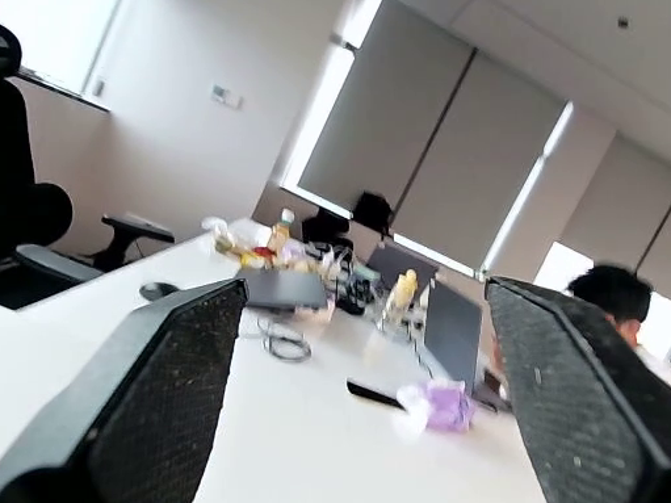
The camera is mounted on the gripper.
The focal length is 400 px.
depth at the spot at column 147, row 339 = 6.5cm
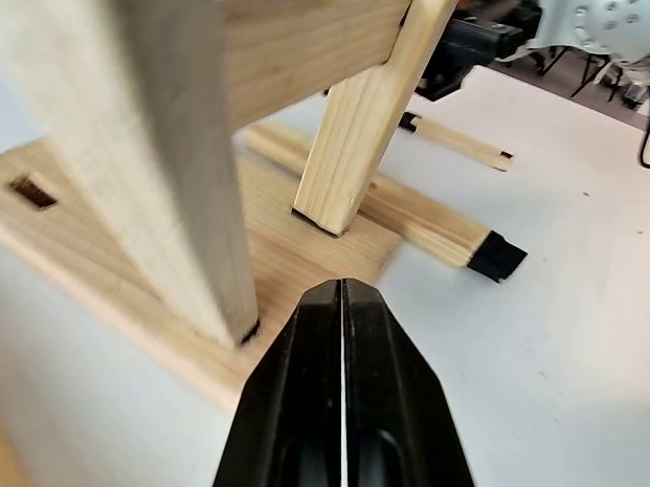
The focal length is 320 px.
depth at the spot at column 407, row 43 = 14.5cm
